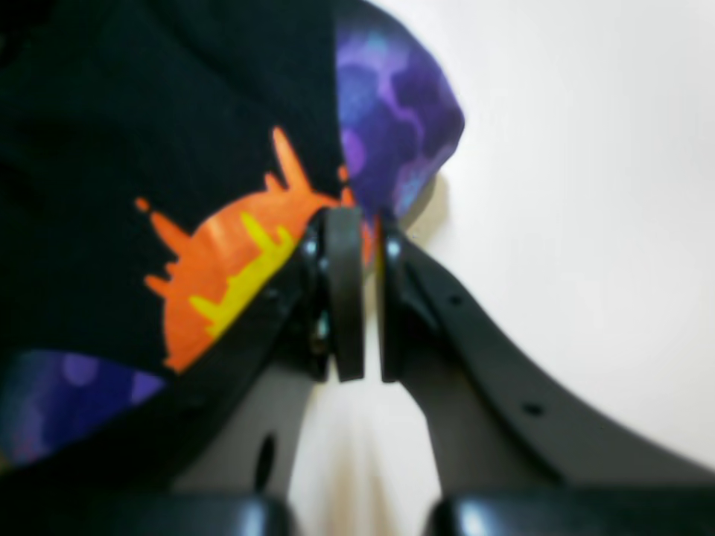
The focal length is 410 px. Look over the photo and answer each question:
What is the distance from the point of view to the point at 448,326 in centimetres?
7.3

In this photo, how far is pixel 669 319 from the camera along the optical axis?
0.219 meters

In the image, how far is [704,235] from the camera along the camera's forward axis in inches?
9.03

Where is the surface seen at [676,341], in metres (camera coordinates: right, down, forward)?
(0.173, 0.040, 0.216)

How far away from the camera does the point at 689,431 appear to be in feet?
0.672

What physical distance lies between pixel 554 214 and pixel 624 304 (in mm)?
62

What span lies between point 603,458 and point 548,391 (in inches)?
0.49

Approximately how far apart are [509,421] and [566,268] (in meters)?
0.198

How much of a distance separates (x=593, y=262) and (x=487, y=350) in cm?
19.4

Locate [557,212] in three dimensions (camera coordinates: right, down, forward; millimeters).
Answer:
(115, -32, 233)

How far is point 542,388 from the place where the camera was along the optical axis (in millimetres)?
60

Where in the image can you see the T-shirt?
(74, 148)

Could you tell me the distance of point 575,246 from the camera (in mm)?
228

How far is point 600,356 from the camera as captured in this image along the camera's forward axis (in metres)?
0.215

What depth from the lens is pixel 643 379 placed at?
0.211m
